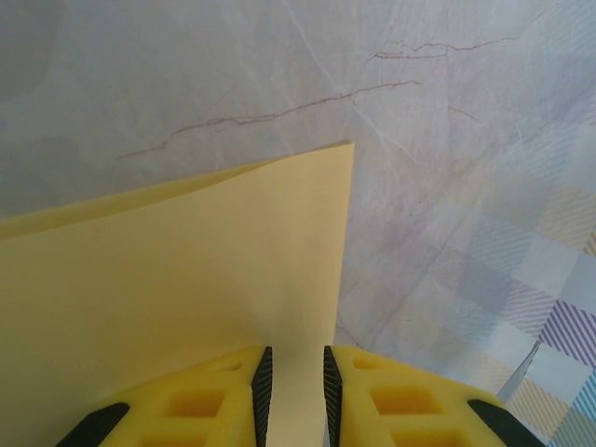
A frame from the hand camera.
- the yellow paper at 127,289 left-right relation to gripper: left
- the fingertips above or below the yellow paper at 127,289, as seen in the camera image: below
